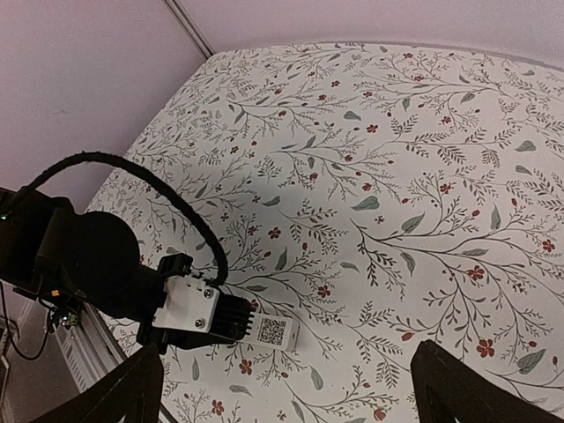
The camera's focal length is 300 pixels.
How far does the surface at x=315, y=258 lie from the point of view of this shot, in metres? Use a full sentence.
The estimated depth of the surface at x=315, y=258 from the camera is 0.341 meters.
Out of the surface at x=362, y=194 and the surface at x=25, y=168, which is closer in? Use a full sentence.
Of the surface at x=362, y=194 and the surface at x=25, y=168, the camera is closer to the surface at x=362, y=194.
Which has the lower depth value, the surface at x=403, y=41 or the surface at x=30, y=213? Use a full sentence.
Checking the surface at x=403, y=41 against the surface at x=30, y=213, the one with less depth is the surface at x=30, y=213.
